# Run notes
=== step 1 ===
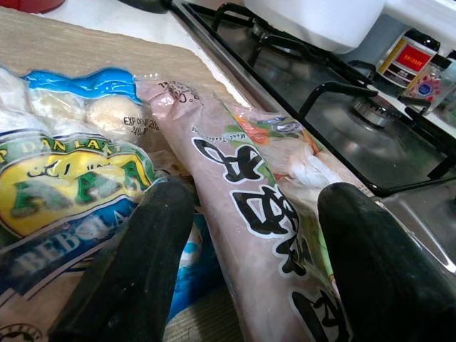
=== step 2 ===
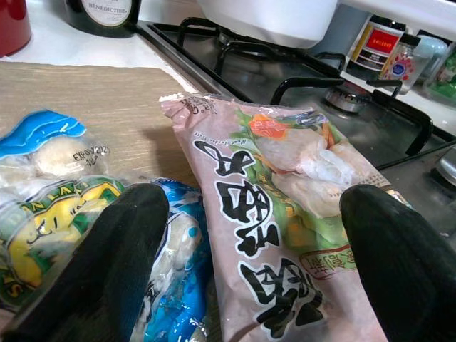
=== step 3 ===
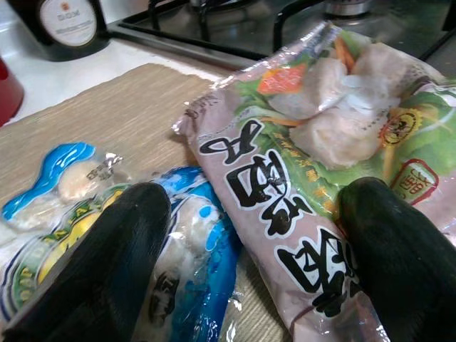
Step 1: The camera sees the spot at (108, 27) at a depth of 28 centimetres.
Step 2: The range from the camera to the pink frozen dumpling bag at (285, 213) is 13 centimetres.
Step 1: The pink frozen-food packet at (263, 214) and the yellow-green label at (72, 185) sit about 6 centimetres from each other.
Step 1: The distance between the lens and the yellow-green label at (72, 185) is 9 centimetres.
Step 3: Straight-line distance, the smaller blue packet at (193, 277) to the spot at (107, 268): 4 centimetres.
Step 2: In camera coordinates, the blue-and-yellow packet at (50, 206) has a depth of 10 centimetres.
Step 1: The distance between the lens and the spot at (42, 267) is 8 centimetres.
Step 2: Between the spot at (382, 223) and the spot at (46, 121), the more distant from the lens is the spot at (46, 121).
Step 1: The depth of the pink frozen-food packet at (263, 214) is 10 centimetres.
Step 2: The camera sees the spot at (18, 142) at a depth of 12 centimetres.
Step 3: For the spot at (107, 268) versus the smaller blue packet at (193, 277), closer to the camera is the spot at (107, 268).
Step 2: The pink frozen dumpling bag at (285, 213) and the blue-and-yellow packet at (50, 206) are 9 centimetres apart.
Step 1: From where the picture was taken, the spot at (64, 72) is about 18 centimetres away.
